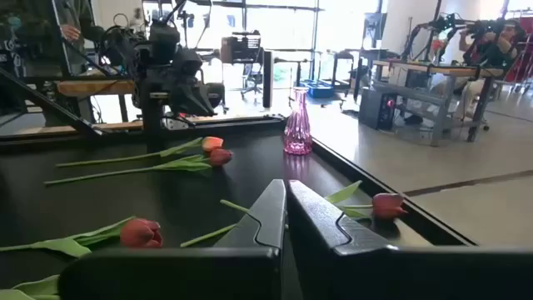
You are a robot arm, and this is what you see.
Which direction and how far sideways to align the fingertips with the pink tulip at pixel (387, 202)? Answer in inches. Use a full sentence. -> The arm's lateral step to align the jaws with the pink tulip at pixel (387, 202) is 6.5 in right.
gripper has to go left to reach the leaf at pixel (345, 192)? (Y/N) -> N
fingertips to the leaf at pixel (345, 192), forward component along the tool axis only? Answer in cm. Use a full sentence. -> The along-axis distance from the fingertips to the leaf at pixel (345, 192) works out to 28.0 cm.
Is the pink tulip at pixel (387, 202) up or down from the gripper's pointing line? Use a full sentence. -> To aim directly at the pink tulip at pixel (387, 202), the end effector must shift, in its own frame, down.
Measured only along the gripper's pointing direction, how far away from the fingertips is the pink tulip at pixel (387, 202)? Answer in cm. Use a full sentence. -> Along the tool axis, the pink tulip at pixel (387, 202) sits beyond the tool tip by 23.9 cm.
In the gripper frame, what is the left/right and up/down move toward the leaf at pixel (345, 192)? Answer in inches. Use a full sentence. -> To line the gripper up with the leaf at pixel (345, 192) in its own frame, it should move 4.6 in right and 6.4 in down.
